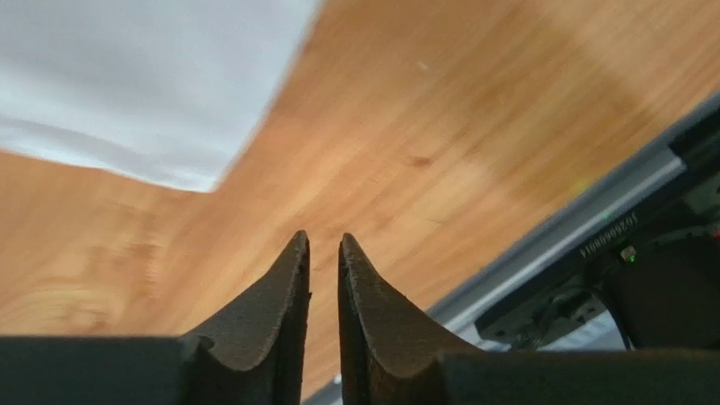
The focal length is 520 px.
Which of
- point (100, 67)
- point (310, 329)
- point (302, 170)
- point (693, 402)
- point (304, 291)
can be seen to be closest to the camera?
point (693, 402)

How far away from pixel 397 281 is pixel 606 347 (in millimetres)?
177

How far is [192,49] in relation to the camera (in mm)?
150

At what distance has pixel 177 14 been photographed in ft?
0.463

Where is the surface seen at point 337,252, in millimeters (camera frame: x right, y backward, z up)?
(-11, -245, -23)

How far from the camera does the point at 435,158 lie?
212 millimetres

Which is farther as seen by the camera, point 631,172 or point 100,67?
point 631,172

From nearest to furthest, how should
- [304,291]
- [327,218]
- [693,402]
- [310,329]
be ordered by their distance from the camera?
[693,402], [304,291], [327,218], [310,329]

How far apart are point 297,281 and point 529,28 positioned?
0.399ft

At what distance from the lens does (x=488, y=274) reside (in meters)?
0.301

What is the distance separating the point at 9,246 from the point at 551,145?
0.221 m

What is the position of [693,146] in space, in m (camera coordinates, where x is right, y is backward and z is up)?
(0.151, -0.246, 0.026)

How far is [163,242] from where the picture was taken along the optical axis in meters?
0.212

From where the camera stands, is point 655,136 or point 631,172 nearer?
point 655,136

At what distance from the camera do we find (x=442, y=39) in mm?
169

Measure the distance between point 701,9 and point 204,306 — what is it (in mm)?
239

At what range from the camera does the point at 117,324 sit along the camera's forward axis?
25.0 centimetres

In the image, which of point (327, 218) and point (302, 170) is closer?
point (302, 170)

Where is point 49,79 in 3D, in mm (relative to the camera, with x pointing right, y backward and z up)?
(-92, -146, 36)

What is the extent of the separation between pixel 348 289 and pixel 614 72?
15.1 cm

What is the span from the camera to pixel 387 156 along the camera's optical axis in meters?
0.205

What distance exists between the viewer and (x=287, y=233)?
226 mm

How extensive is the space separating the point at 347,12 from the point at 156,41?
0.057 metres
